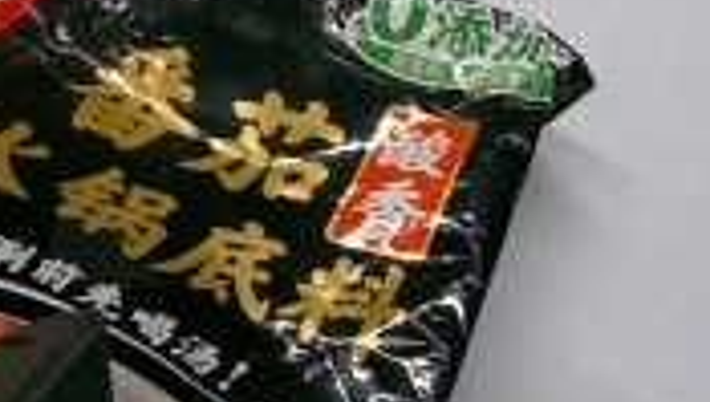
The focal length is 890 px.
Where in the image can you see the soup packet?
[127, 172]
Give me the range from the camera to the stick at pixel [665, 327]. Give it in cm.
not found
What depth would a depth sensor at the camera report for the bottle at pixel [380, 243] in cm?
not found
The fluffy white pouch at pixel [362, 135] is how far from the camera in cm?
fluffy white pouch not found
